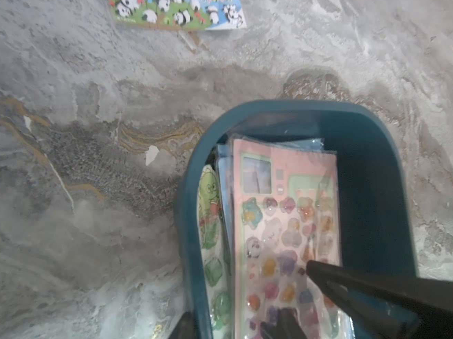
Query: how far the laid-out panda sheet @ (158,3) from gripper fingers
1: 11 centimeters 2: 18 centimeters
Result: 2
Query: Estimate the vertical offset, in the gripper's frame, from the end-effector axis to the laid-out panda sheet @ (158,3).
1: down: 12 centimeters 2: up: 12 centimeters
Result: 2
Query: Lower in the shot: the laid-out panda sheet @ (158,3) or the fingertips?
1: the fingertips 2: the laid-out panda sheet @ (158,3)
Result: 1
